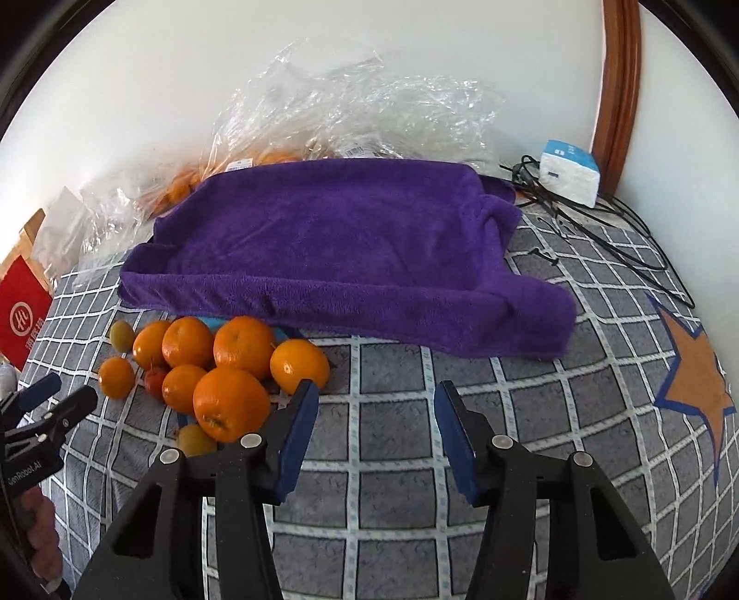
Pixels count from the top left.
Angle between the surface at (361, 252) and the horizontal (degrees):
1 deg
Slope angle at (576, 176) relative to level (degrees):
87 deg
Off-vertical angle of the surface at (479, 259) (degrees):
21 deg
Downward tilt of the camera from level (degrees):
47 deg
